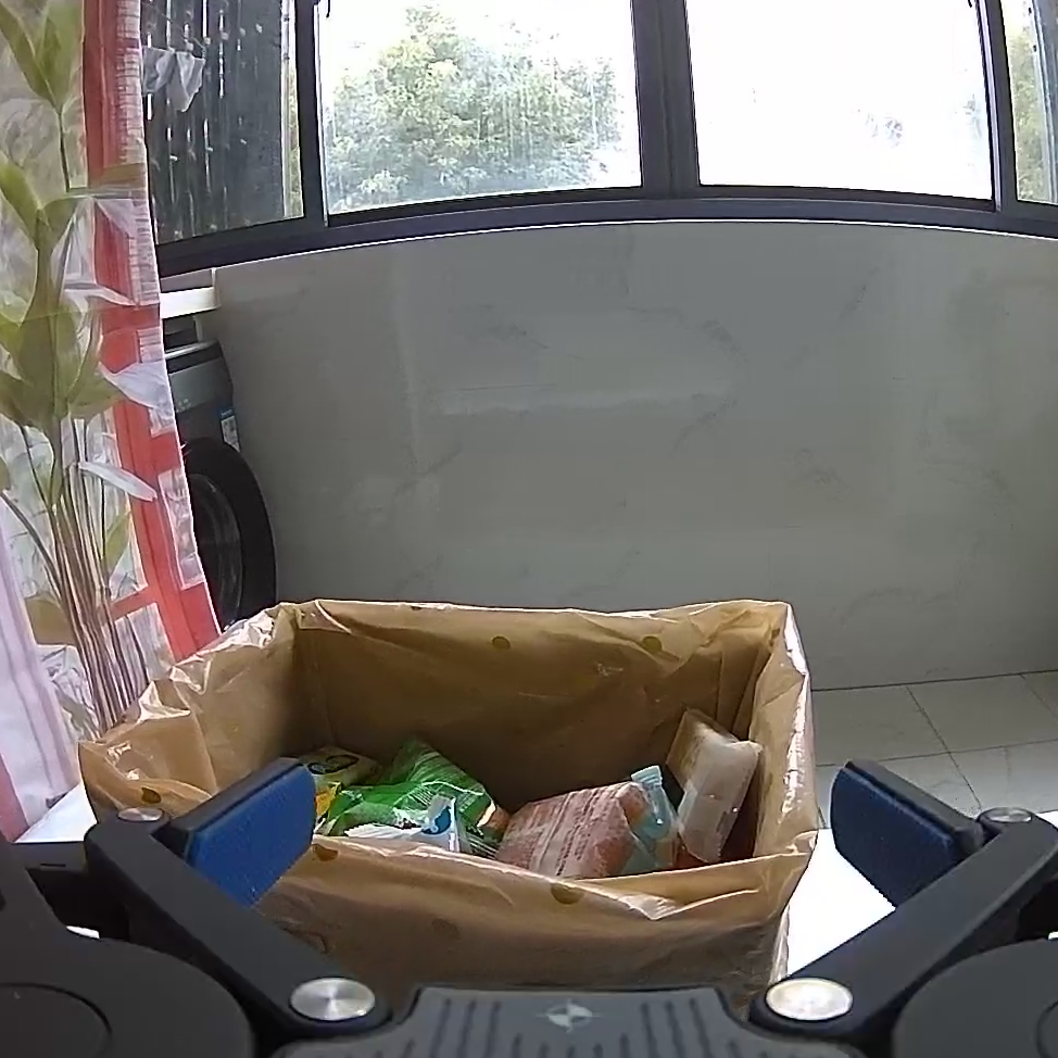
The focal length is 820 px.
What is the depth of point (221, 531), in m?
1.40
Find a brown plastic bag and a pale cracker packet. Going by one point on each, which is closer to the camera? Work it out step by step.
Brown plastic bag: pixel (530, 911), depth ≈ 24.0 cm
Pale cracker packet: pixel (715, 776), depth ≈ 33.0 cm
Depths: 24.0 < 33.0
Closer to the camera: brown plastic bag
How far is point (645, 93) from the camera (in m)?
1.41
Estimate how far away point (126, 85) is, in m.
0.69
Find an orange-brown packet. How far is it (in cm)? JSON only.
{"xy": [575, 823], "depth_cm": 33.2}
